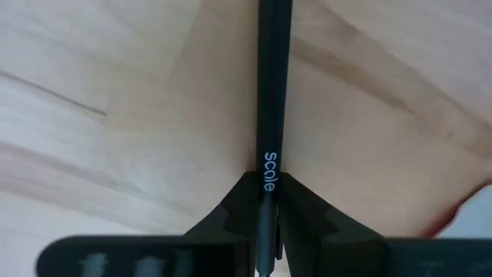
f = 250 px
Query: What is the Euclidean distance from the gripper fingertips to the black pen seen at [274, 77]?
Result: 4.7 cm
